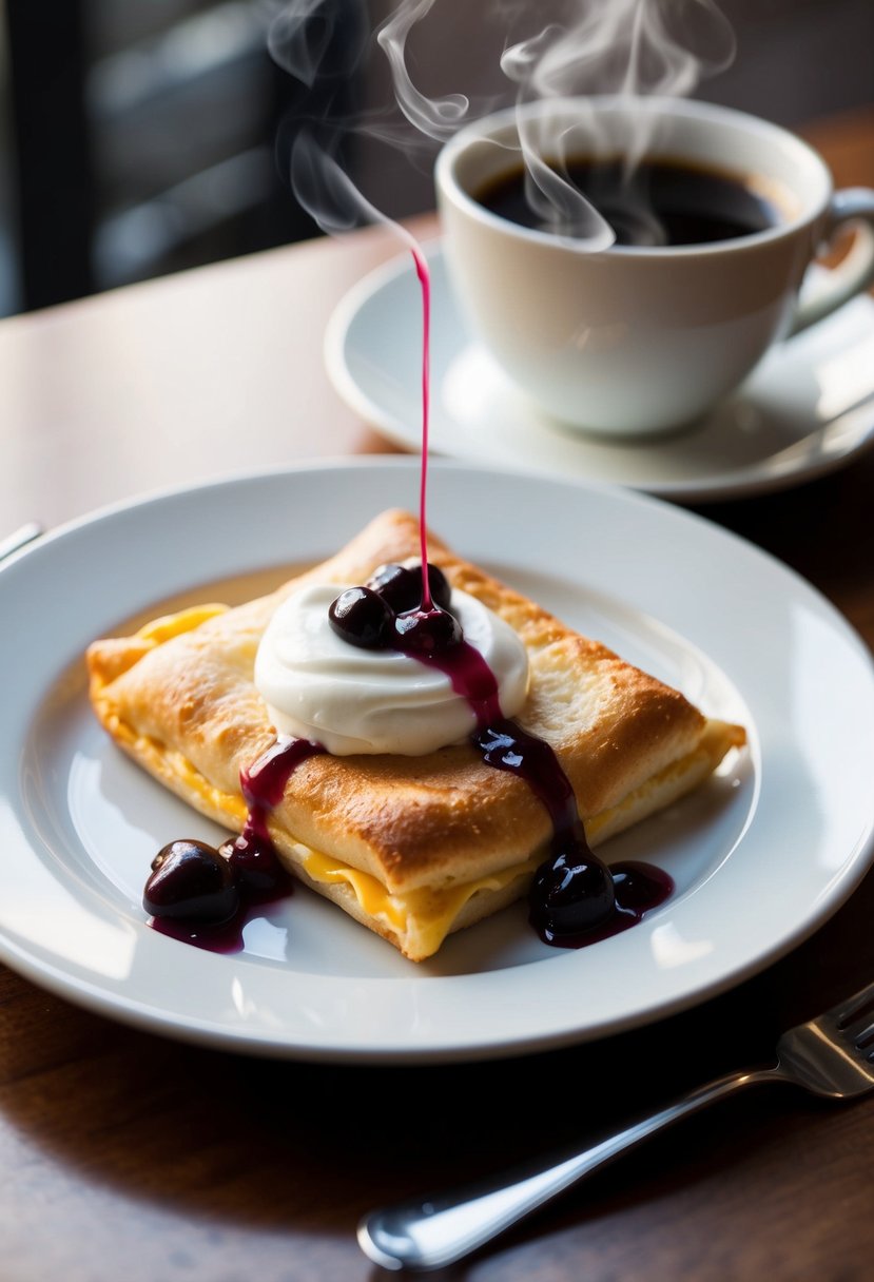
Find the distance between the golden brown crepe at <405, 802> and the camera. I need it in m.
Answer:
0.442 meters.
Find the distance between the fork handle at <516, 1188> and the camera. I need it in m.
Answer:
0.387 meters.
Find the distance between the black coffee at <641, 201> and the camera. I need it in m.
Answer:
0.621 meters.
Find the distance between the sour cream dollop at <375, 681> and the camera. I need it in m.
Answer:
0.459 meters.
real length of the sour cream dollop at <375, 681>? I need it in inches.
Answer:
Probably 2.3 inches.
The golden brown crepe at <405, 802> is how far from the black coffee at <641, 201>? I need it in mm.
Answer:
My estimate is 248 millimeters.
